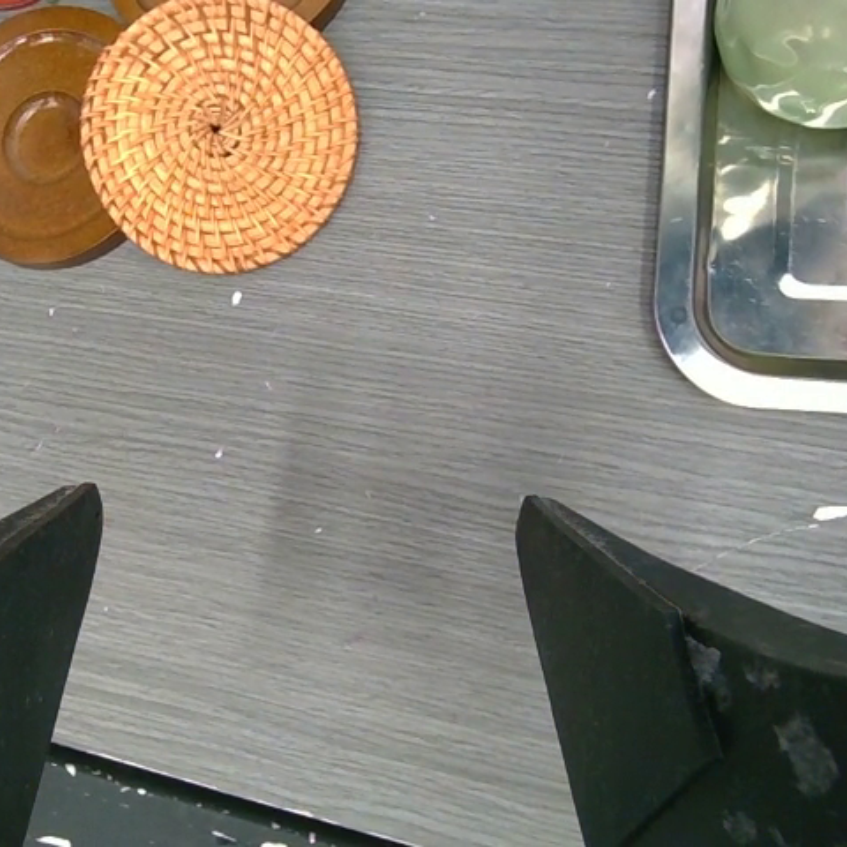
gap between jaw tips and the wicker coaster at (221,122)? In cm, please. 20.1
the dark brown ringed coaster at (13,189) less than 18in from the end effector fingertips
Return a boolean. True
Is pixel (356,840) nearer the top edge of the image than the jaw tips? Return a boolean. False
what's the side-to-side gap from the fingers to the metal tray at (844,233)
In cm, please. 18.7 right
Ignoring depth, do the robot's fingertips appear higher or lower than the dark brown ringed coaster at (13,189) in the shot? Lower
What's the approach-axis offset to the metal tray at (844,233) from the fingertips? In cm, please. 13.9
